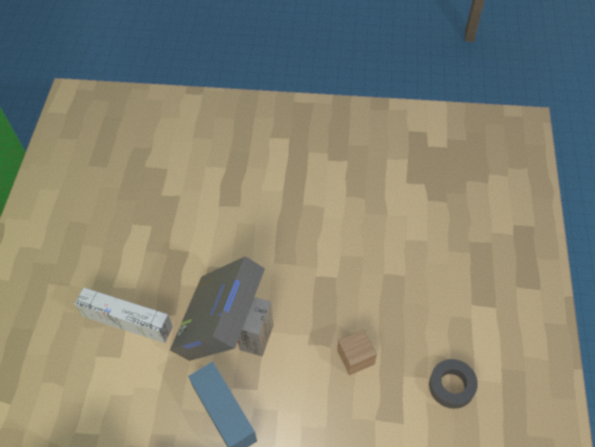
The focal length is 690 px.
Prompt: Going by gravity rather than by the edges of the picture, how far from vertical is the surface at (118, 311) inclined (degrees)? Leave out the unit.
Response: 89

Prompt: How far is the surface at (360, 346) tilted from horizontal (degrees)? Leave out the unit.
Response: 0

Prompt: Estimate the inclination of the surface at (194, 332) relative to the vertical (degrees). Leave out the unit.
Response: 38

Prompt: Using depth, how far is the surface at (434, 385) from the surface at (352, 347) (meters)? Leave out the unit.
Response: 0.114

